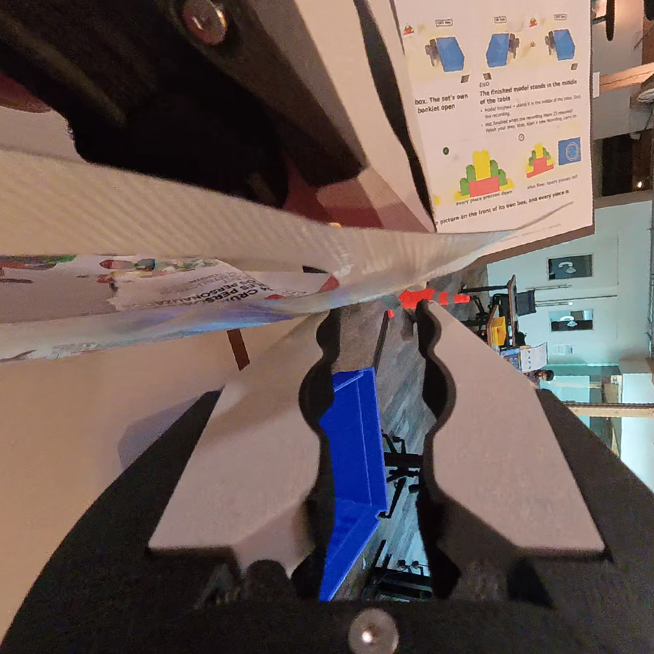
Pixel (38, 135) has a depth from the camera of 331 millimeters.
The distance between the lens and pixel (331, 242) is 89 millimeters.
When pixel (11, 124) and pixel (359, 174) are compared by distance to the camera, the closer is pixel (359, 174).
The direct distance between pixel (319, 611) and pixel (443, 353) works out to 67 millimeters.
